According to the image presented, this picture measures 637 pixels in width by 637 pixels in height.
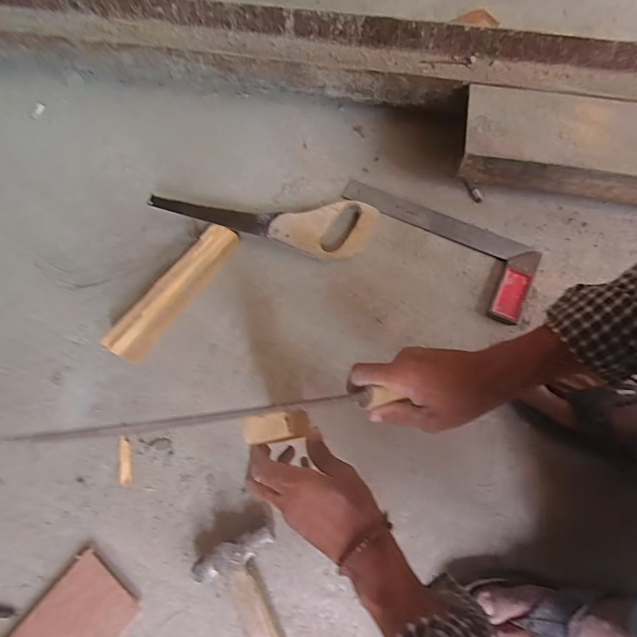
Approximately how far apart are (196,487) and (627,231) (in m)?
0.702

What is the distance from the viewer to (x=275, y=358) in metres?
0.529

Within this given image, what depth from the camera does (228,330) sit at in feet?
1.768

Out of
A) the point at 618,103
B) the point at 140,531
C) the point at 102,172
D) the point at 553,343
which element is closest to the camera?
the point at 553,343

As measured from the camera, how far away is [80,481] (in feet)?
1.573

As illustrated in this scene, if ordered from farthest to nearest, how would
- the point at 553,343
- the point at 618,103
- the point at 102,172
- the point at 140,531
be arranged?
the point at 102,172
the point at 618,103
the point at 140,531
the point at 553,343

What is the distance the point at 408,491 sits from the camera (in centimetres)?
46.7

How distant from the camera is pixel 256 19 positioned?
0.624m

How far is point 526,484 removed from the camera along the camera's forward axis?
46.6 cm

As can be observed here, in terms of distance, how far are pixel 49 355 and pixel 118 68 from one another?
1.593ft

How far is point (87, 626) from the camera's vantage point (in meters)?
0.425

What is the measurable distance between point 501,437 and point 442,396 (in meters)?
0.199

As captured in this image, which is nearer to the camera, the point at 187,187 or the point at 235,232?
the point at 235,232

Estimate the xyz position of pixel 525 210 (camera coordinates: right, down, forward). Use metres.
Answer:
(0.313, -0.163, 0.582)

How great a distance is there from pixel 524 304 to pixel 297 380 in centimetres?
33.0

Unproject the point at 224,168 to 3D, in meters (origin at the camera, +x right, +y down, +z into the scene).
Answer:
(-0.152, -0.243, 0.623)

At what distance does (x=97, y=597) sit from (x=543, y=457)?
543 mm

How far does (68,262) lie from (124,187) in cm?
15.0

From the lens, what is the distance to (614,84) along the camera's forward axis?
2.005 feet

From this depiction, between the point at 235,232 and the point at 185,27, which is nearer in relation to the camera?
the point at 235,232

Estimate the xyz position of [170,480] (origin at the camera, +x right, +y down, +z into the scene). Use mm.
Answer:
(-184, 202, 479)

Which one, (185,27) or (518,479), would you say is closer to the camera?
(518,479)

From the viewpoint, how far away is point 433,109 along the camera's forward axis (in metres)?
0.581
